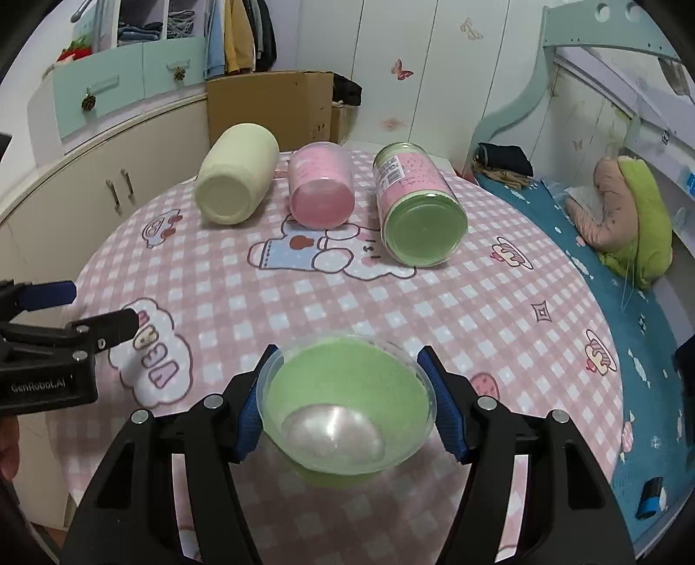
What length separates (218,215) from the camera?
219mm

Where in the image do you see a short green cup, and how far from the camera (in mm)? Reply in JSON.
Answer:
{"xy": [347, 417], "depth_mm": 127}

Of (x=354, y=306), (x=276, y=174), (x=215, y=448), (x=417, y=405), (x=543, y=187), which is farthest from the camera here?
(x=543, y=187)

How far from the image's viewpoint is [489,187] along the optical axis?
1.12 m

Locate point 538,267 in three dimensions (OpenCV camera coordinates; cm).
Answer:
(20.9, -1.7, 24.0)

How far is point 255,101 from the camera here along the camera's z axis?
772 mm

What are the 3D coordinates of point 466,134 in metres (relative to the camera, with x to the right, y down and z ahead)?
(0.711, -0.889, 1.320)

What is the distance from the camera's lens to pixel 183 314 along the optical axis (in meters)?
0.16

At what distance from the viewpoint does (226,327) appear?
0.16 metres

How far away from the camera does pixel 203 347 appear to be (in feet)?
0.48

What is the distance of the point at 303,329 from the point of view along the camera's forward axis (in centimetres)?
16.6

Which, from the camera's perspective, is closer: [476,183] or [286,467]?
[286,467]

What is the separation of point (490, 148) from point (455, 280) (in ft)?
4.48

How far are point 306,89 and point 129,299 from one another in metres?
0.88

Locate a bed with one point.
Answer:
[561,250]

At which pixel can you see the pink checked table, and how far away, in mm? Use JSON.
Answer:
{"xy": [478, 313], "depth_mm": 188}

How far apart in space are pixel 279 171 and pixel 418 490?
36.8cm

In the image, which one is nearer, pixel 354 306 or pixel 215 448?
pixel 215 448

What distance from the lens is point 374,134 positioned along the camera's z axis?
1.45m

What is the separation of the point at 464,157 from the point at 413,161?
5.032ft
